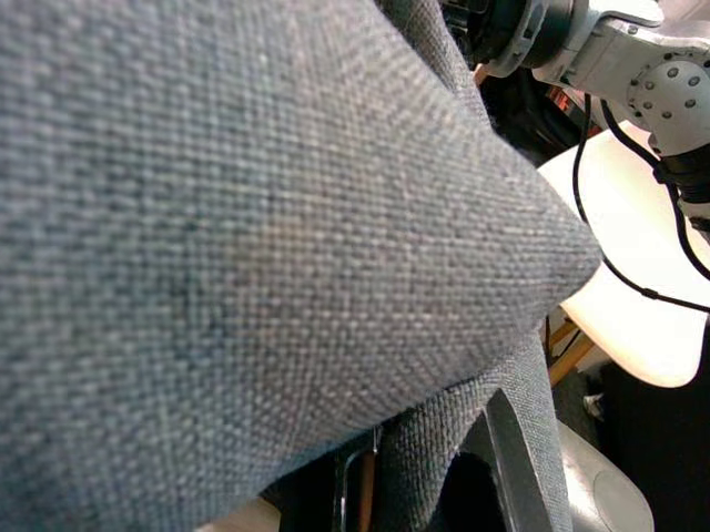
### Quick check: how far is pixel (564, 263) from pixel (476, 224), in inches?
0.6 inches

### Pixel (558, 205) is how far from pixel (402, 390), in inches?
1.3 inches

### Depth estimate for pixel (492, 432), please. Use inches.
2.5 inches

